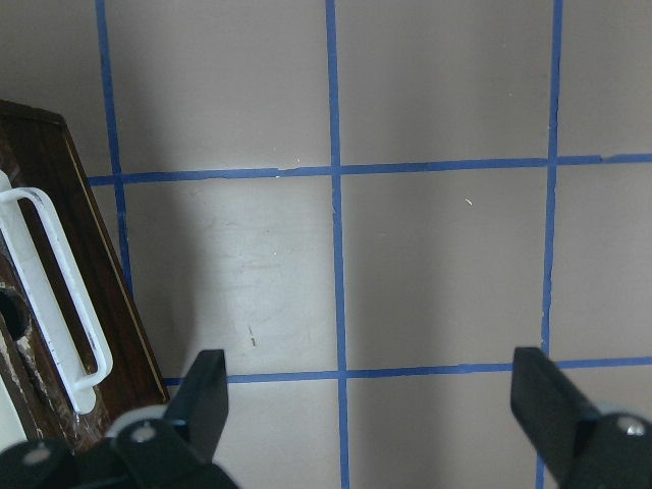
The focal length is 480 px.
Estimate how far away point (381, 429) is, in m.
0.569
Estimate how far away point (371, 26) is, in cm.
49.3
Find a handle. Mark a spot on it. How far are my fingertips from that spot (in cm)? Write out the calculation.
Where the fingertips would meet: at (368, 358), depth ≈ 15.9 cm
Handle: at (77, 382), depth ≈ 37.0 cm
Forward = object depth − fingertip depth = 37.0 − 15.9 = 21.1 cm
Right of the fingertips ≈ -21.1 cm
Down from the fingertips ≈ 7.0 cm
Total distance = √(forward² + right² + down²) = √(21.1² + (-21.1)² + 7.0²) = 30.6 cm
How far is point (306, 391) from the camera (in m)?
0.559
